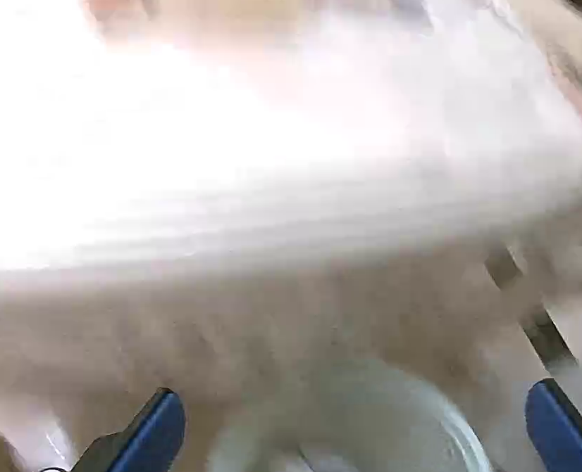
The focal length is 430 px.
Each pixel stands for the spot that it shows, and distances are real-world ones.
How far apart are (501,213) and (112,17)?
0.253 m

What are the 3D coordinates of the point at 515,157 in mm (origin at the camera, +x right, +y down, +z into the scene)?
(114, -43, 200)

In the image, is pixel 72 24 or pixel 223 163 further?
pixel 72 24

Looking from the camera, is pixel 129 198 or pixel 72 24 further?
pixel 72 24

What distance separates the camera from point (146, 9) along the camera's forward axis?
0.231 meters

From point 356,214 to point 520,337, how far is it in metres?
0.679

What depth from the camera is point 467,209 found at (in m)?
0.182

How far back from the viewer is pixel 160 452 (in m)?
0.092

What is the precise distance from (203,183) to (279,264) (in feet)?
0.136

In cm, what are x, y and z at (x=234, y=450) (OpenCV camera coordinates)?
(-4.8, 16.3, 30.3)

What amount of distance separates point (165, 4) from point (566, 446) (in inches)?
11.08

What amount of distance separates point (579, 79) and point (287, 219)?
1.106 feet

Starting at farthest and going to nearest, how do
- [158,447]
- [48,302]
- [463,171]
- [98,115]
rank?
[463,171]
[98,115]
[48,302]
[158,447]

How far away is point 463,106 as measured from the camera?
225mm

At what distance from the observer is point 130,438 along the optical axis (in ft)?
0.274

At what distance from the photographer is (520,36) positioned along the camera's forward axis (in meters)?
0.416

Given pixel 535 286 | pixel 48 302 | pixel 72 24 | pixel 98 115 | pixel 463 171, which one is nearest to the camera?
pixel 48 302

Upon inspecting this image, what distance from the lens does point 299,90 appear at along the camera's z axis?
0.643 ft

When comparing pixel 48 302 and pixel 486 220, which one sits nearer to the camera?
pixel 48 302

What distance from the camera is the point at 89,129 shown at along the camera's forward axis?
152mm

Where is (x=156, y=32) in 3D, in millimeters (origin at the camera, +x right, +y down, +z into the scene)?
(-80, -117, 221)

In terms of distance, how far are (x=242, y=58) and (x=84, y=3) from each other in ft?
0.392

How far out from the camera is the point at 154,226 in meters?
0.136
